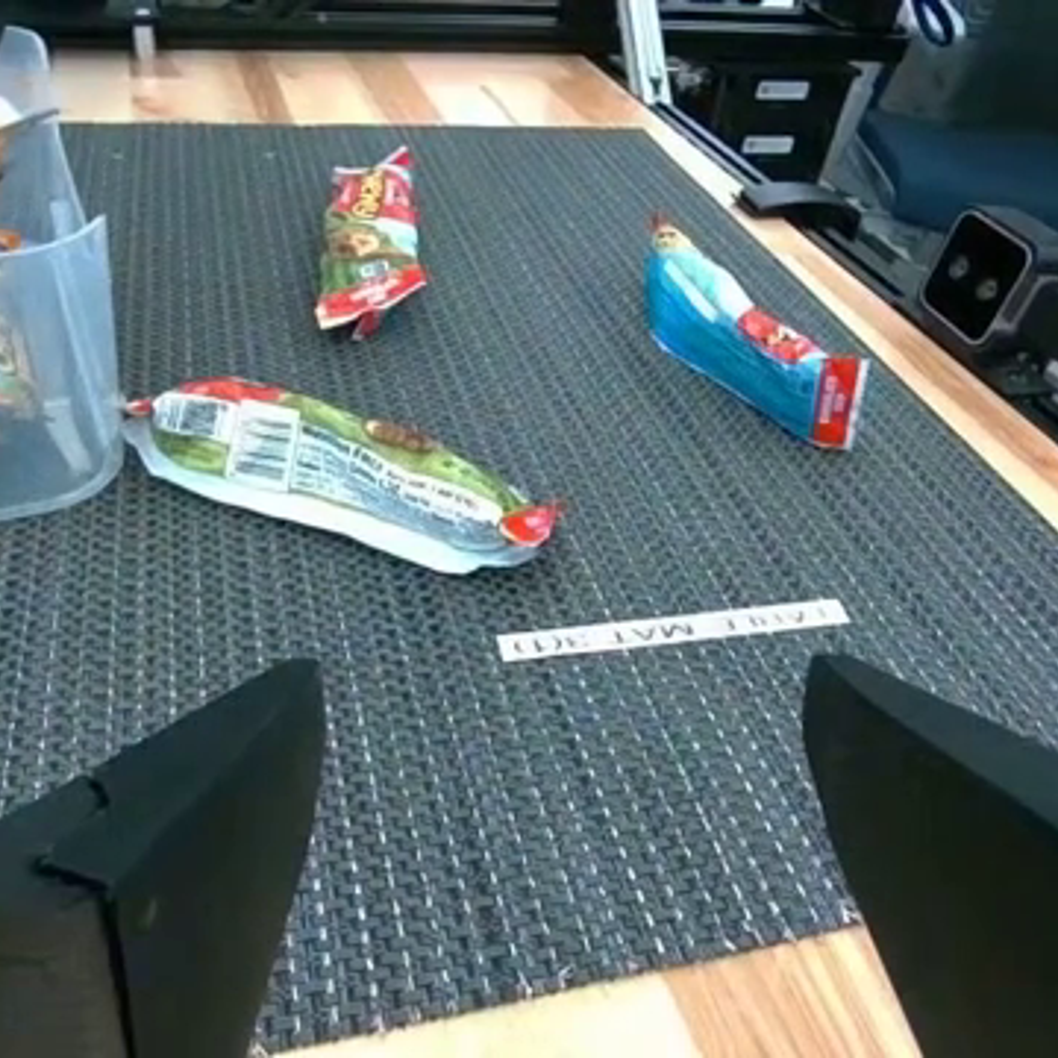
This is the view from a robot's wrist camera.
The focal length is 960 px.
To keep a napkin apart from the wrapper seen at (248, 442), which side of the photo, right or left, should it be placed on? right
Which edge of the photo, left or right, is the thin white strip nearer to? right
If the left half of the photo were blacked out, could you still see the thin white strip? yes
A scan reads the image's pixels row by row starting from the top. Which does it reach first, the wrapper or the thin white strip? the wrapper
